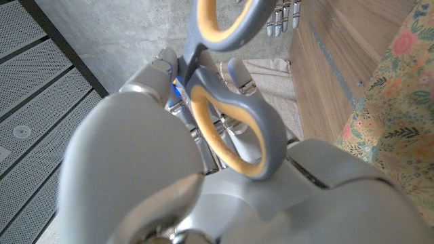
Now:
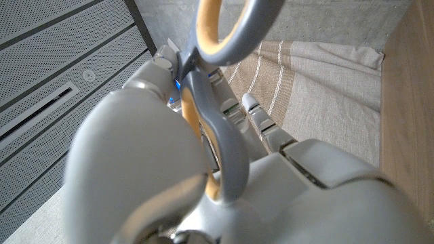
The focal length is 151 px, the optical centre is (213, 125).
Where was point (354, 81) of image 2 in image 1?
[277, 83]
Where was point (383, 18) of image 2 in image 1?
[282, 38]
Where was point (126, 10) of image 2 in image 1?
[61, 54]
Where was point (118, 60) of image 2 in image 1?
[59, 107]
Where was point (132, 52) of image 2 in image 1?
[75, 95]
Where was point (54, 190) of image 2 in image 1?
out of view
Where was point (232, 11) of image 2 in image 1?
[174, 44]
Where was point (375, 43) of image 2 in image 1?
[283, 54]
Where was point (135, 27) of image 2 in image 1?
[75, 69]
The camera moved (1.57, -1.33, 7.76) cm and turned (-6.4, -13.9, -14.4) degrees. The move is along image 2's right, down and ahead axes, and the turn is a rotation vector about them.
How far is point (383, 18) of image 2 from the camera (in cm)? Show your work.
In image 1: (282, 38)
Lens distortion: small, but non-square pixels can throw off triangulation
Depth ~ 59.1 cm
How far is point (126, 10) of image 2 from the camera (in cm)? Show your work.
In image 1: (61, 54)
Lens distortion: small, but non-square pixels can throw off triangulation
Depth ~ 116.8 cm
